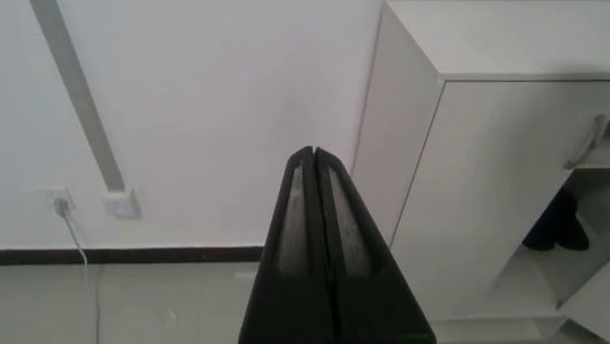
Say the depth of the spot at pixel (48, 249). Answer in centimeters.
109.4 centimeters

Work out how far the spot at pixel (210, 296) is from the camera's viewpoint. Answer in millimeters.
1111 millimeters

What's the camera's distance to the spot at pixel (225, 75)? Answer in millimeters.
775 millimeters

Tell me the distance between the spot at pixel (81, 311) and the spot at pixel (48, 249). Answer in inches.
8.7 inches

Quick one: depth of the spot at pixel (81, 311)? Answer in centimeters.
105.0 centimeters

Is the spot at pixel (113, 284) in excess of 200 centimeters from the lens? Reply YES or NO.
NO

